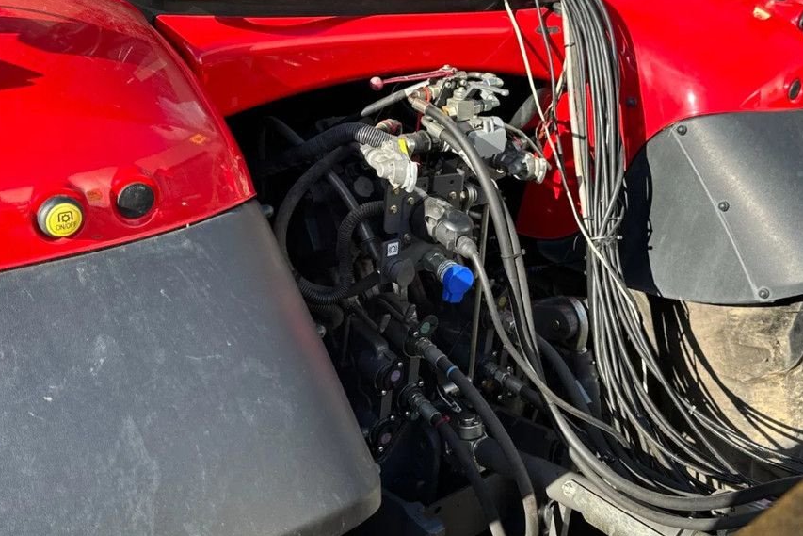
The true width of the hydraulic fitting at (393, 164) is 0.2 feet.
